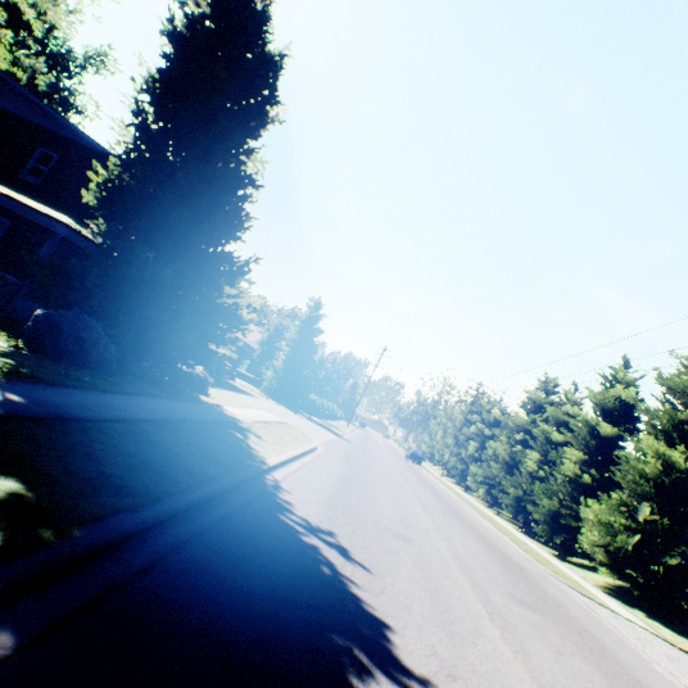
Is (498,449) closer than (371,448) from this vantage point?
Yes

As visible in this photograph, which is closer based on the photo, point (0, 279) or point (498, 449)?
point (0, 279)

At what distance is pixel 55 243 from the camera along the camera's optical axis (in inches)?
476

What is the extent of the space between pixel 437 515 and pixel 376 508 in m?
5.25

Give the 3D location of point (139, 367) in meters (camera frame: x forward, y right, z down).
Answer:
(13.37, -6.60, 0.74)

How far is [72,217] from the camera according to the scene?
1560 centimetres

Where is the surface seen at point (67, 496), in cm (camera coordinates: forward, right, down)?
(359, -236, 129)

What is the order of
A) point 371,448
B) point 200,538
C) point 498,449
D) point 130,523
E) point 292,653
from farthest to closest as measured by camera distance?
1. point 371,448
2. point 498,449
3. point 200,538
4. point 130,523
5. point 292,653

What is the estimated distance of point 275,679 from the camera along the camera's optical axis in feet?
9.40

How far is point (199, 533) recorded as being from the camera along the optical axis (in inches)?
174

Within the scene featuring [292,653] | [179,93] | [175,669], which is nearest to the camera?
[175,669]

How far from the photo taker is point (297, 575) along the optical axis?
180 inches

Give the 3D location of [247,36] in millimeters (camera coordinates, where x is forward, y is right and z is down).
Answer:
(13135, -3179, -10099)

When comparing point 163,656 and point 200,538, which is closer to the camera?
point 163,656

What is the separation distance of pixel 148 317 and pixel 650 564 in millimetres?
20962

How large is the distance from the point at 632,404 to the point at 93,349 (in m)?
25.7

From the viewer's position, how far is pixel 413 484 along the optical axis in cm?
2212

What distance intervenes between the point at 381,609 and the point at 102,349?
28.5 feet

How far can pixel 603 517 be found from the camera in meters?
17.9

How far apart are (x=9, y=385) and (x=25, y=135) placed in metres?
18.7

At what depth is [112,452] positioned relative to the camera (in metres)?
5.07

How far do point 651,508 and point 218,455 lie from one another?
58.6 feet

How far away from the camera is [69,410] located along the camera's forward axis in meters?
5.86
